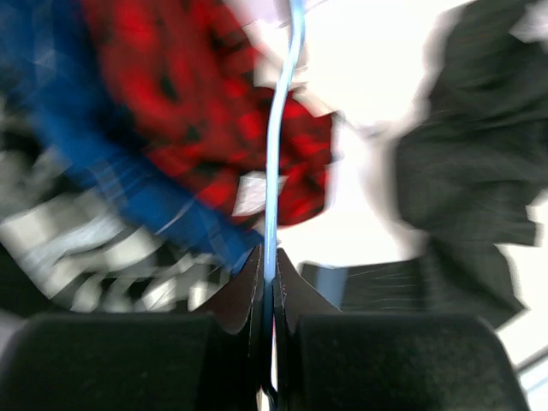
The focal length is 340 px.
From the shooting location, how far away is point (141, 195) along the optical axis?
0.943ft

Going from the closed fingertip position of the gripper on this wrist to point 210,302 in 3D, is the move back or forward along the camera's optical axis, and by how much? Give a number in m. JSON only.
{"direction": "back", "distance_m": 0.066}

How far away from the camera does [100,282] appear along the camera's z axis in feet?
1.193

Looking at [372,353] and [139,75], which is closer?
[372,353]

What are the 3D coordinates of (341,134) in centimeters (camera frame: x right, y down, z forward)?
(11.1, -12.6, 56.1)

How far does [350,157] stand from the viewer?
0.542 m

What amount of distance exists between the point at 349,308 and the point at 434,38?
49.4 centimetres

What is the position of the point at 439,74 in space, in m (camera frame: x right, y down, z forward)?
(0.226, -0.184, 0.454)

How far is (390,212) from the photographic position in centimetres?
49.4

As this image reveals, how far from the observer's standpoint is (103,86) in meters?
0.316

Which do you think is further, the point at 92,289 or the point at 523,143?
the point at 523,143

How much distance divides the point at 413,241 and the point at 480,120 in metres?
0.183

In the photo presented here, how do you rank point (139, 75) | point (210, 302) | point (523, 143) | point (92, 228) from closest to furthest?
point (210, 302) → point (139, 75) → point (92, 228) → point (523, 143)

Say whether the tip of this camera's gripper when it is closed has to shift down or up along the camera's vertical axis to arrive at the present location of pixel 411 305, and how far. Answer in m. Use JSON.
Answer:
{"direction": "down", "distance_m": 0.108}

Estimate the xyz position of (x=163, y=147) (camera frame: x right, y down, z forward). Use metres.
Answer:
(-0.098, -0.054, 0.294)

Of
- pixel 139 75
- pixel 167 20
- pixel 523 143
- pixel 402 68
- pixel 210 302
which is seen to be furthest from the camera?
pixel 402 68

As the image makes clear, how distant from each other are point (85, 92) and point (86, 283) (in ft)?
0.627

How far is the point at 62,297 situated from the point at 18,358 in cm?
35.6

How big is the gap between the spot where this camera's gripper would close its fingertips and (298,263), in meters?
0.356

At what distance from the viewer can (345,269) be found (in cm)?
47.8

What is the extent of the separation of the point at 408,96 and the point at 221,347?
1.987ft

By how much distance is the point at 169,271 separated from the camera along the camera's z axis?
0.459 meters

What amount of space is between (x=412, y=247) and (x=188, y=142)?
0.340 m

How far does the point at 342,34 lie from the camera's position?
25.22 inches

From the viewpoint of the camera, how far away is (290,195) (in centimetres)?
49.8

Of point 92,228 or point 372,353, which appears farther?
point 92,228

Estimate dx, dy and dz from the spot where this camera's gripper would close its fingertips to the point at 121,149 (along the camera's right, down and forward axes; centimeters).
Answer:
(-12.8, -6.9, 13.0)
